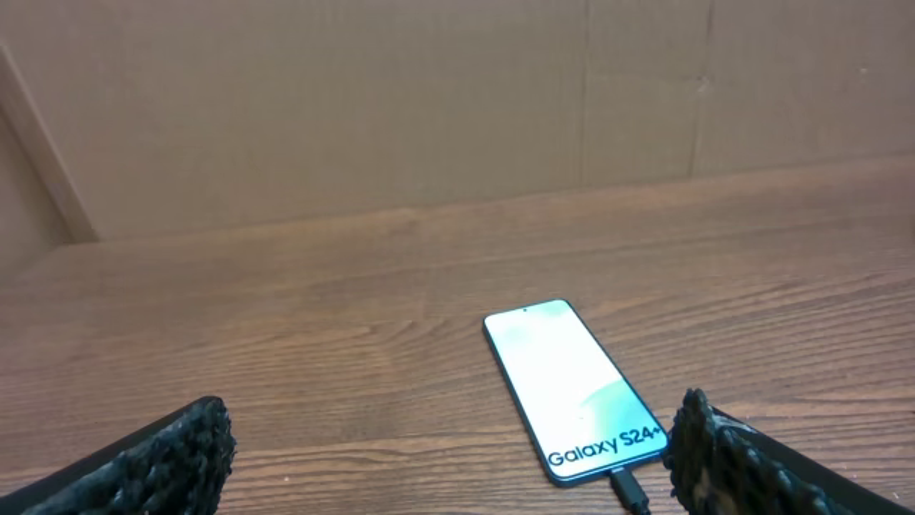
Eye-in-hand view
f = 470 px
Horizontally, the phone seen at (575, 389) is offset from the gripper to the right.
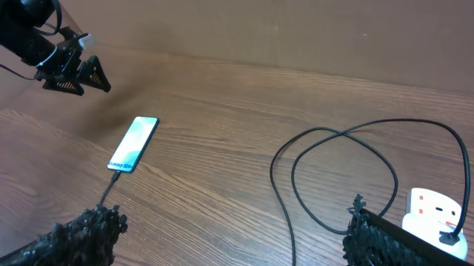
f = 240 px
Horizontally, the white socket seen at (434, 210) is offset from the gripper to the right.
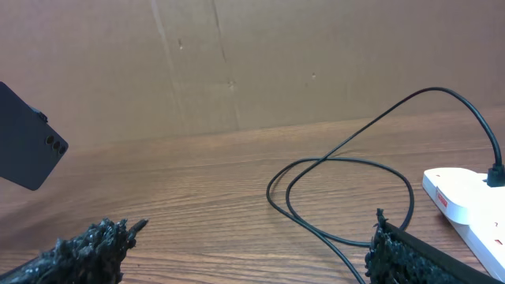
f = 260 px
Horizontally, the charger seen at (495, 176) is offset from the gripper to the right.
